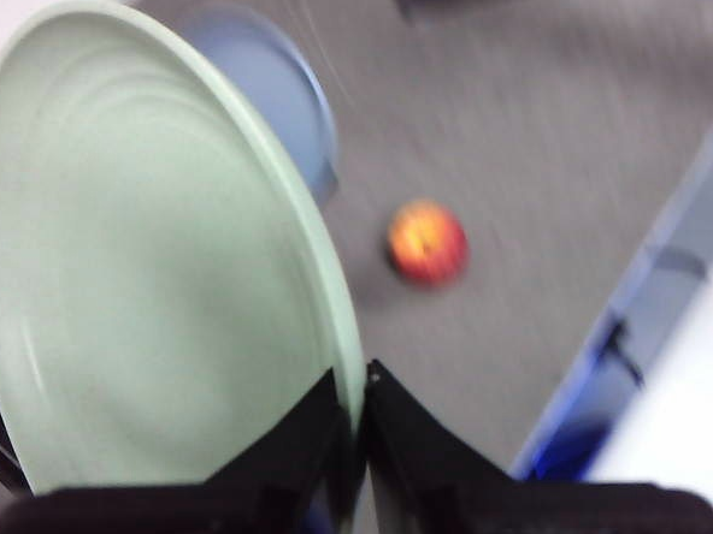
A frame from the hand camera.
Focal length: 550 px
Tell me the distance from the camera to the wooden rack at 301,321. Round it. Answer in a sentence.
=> I can't find the wooden rack in this picture.
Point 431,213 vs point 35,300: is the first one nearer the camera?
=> nope
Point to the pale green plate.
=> 145,270
